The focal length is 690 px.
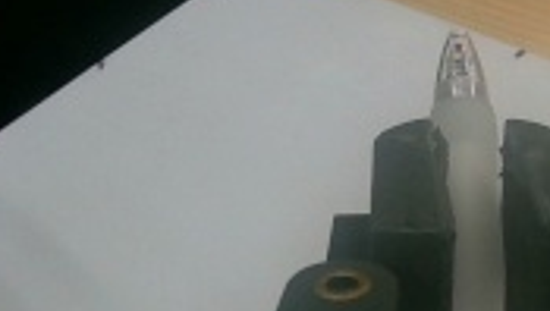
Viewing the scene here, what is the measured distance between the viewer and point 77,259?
31.7cm

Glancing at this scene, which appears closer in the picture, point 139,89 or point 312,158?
point 312,158

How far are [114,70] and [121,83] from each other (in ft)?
0.046

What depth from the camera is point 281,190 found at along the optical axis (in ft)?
1.015

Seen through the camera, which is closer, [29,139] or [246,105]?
[246,105]

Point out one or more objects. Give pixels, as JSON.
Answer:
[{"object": "clear pen", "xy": [466, 146]}]

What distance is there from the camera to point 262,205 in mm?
307

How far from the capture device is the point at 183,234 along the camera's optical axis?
0.309 m

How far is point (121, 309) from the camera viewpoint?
0.952 ft

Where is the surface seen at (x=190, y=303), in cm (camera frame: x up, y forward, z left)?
(-5.9, 28.2, 3.2)

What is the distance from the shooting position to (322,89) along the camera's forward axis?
34.9cm

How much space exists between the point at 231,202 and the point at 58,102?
0.464 feet

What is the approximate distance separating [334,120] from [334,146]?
0.017 meters

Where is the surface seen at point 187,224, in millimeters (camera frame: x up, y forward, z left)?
(-31, 312, 37)

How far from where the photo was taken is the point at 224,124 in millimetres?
352

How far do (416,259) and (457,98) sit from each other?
0.146ft

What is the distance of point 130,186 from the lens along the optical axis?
1.117 ft

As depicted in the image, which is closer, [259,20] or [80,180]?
[80,180]
